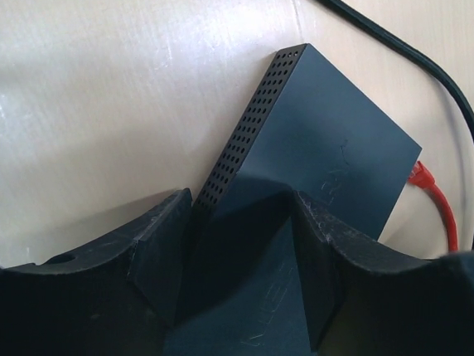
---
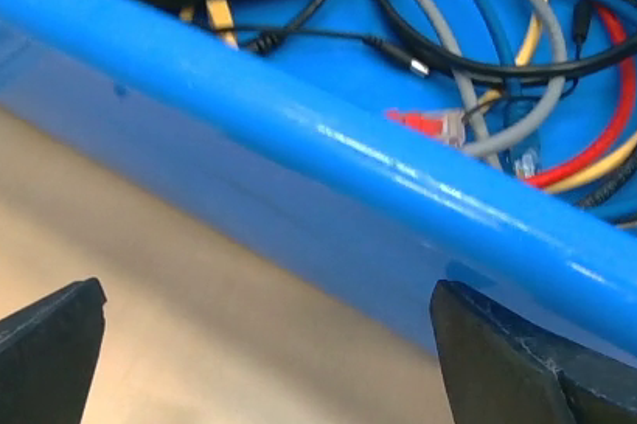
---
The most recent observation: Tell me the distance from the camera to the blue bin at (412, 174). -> 10.9cm
